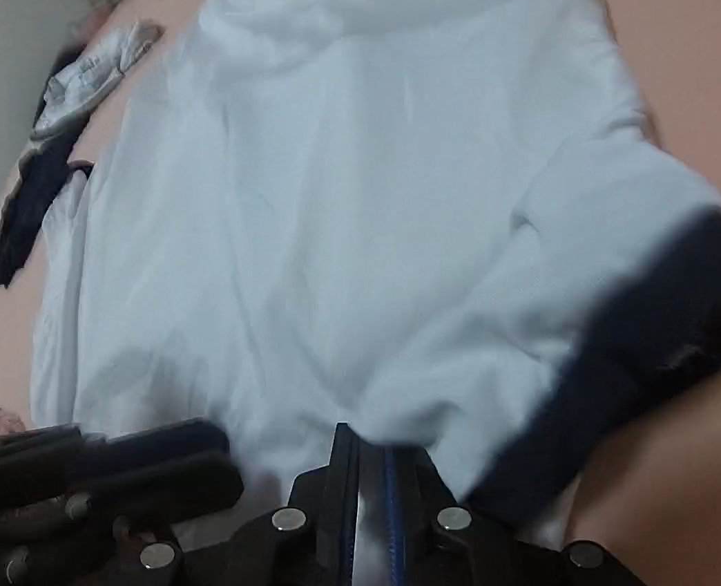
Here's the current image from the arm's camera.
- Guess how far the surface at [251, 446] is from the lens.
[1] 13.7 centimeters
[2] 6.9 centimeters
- [1]
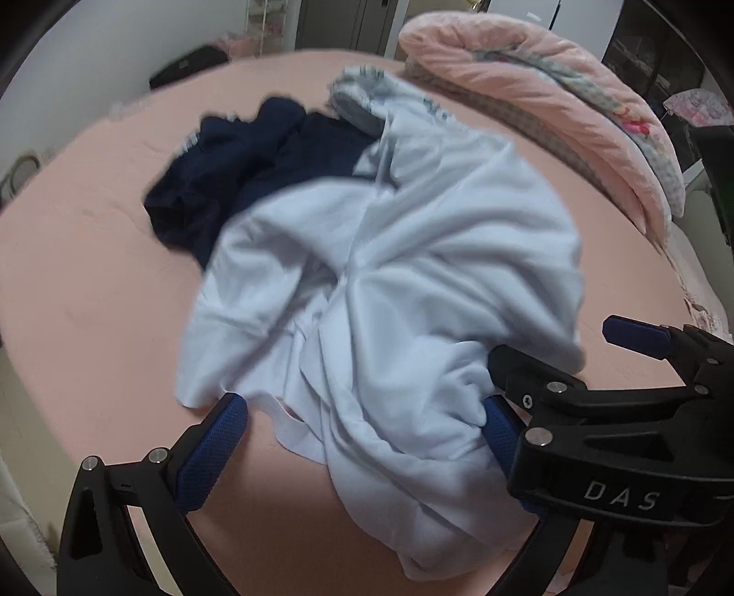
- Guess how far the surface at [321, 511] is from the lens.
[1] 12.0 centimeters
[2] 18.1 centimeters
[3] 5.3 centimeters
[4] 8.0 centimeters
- [1]
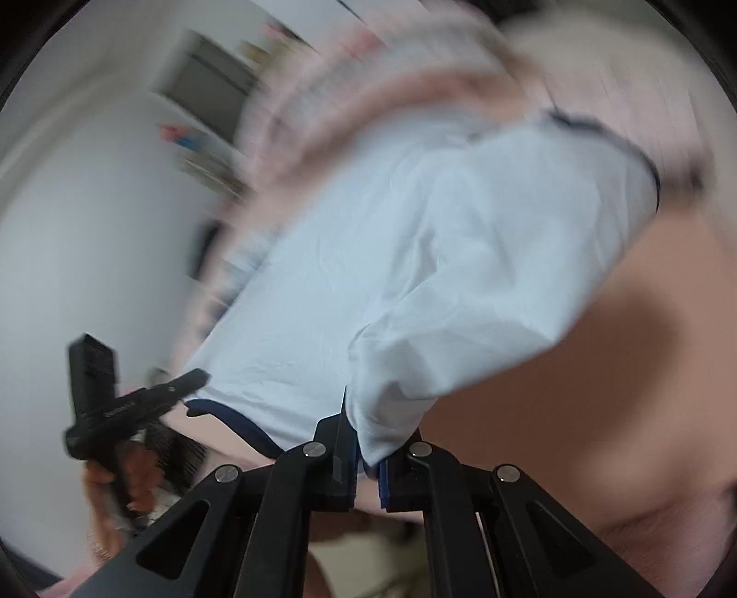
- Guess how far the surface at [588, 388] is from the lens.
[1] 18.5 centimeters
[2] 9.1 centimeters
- [1]
